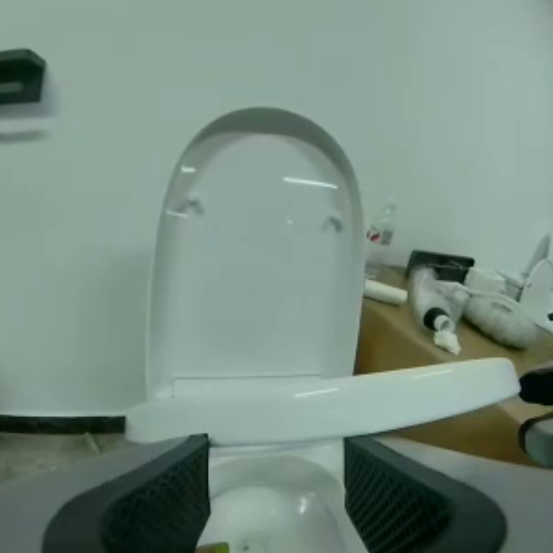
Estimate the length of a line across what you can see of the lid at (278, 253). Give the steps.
True size ≈ 36.0 cm
Endpoints: (155, 253), (362, 253)
Apparent size = 362 - 155 = 207 px
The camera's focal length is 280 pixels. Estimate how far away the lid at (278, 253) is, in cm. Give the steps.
Depth = focal length × true size / apparent size = 280 × 36.0 / 207 = 48.7 cm
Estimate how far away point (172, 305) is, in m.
0.455
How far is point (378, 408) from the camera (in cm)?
9.3
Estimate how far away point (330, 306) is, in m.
0.532
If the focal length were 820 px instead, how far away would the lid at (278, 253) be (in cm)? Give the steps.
Depth = focal length × true size / apparent size = 820 × 36.0 / 207 = 142.6 cm
